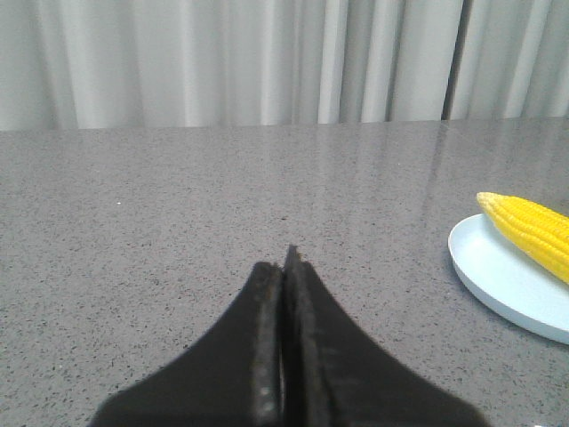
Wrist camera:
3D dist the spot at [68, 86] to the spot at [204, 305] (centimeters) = 53
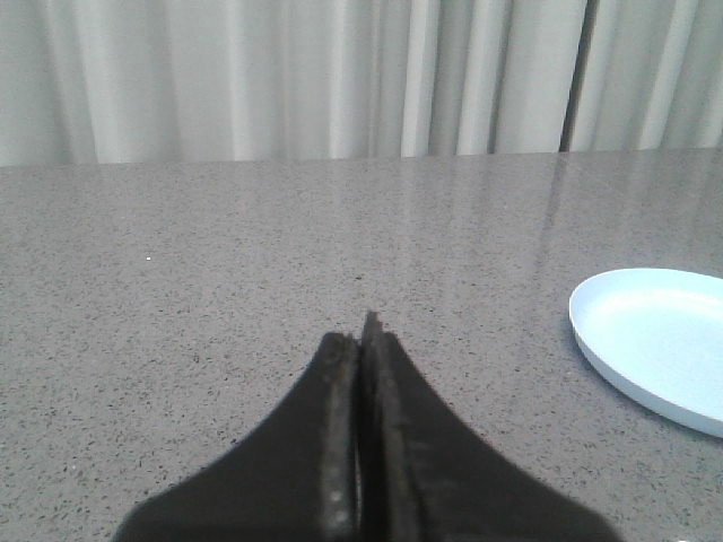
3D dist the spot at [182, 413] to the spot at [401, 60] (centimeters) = 58
